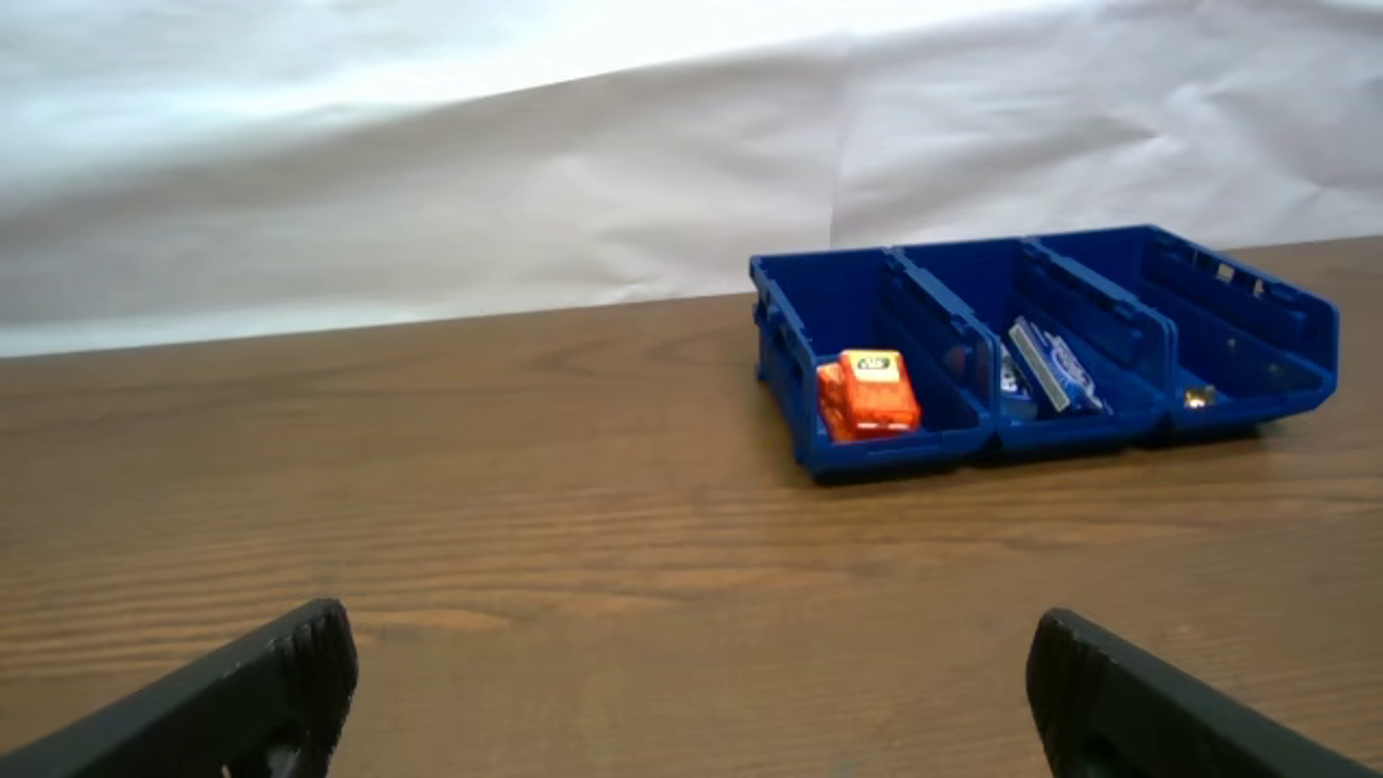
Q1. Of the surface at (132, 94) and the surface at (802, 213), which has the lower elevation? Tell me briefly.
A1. The surface at (802, 213) is lower.

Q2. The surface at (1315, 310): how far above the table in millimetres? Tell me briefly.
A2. Its height is 78 millimeters.

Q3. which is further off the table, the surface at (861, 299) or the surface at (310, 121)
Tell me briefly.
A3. The surface at (310, 121) is higher.

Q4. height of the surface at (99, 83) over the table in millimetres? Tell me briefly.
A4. It's 204 millimeters up.

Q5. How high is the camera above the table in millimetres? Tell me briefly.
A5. It's 253 millimeters up.

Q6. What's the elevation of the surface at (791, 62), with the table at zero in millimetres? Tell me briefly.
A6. It's 189 millimeters up.

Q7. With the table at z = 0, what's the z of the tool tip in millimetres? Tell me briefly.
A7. I'd estimate 173 millimeters.

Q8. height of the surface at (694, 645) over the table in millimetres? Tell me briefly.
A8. It's 0 millimeters up.

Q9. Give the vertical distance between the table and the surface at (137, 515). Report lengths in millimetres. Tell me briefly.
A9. Its height is 0 millimeters.

